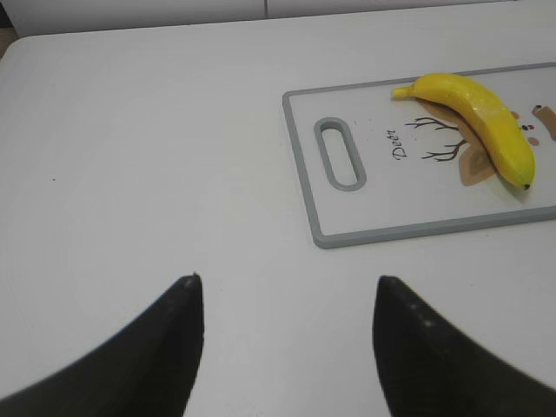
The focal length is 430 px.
to point at the banana how must the gripper move in left right and up down
Use a full sentence. -> To face the banana head-on, the hand should translate 20.8 centimeters right and 0.2 centimeters up.
Would a move to the left bring the gripper in line with the cutting board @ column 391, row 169? Return a boolean. -> false
What is the forward (approach-axis) distance from the jaw tips to the cutting board? Use a full sentence. -> Depth-wise, along the approach, the cutting board lies in front of the fingers by 32.6 centimeters.
